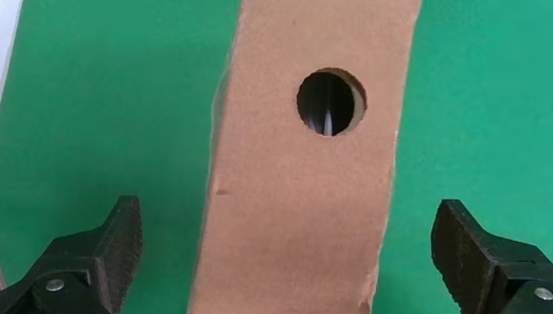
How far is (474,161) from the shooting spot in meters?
0.388

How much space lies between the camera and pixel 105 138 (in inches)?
14.38

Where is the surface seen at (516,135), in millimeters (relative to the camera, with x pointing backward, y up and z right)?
(-391, 18, 199)

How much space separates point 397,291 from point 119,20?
0.313 meters

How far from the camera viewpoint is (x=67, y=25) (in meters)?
0.374

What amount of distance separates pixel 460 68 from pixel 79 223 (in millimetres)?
336

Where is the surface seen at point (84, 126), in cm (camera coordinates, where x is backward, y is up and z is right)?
(-36.5, 2.4, -15.4)

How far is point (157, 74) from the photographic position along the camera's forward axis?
0.372 meters

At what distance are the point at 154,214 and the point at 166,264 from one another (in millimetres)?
40

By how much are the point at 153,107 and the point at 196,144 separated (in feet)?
0.150

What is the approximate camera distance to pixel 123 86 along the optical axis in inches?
14.57

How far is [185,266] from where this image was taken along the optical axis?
35.5 cm

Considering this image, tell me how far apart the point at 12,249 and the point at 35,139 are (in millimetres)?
88

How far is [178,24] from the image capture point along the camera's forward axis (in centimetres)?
37.5

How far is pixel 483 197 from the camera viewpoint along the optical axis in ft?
1.261

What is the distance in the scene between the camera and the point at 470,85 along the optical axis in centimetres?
39.6

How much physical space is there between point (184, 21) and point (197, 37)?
1.7 cm

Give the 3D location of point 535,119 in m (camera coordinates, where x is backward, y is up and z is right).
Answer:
(-0.392, 0.031, 0.215)
